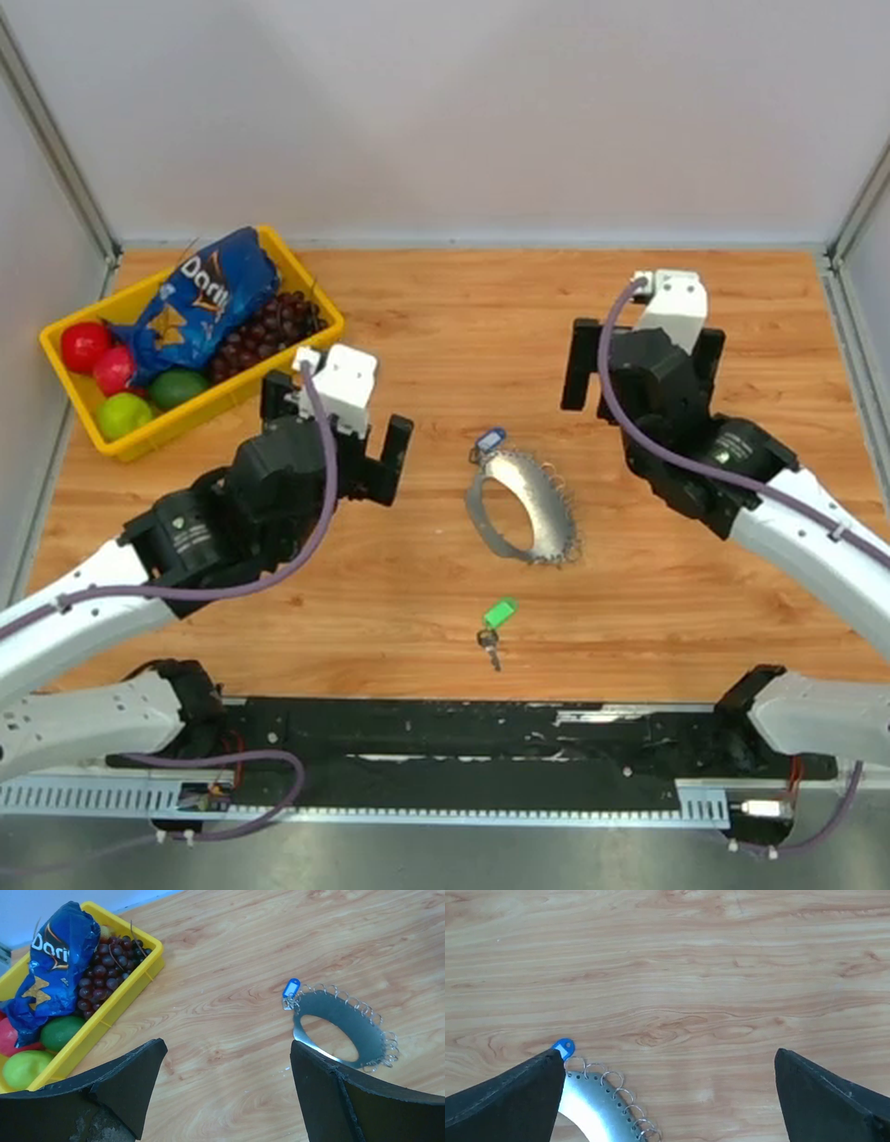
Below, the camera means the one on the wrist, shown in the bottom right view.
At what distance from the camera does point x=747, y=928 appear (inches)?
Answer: 17 in.
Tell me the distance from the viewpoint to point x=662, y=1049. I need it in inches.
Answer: 16 in.
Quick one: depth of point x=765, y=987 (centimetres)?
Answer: 41 cm.
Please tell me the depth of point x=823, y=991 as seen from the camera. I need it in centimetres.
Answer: 41 cm.
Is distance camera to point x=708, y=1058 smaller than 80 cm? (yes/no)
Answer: Yes.
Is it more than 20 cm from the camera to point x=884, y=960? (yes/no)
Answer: Yes.
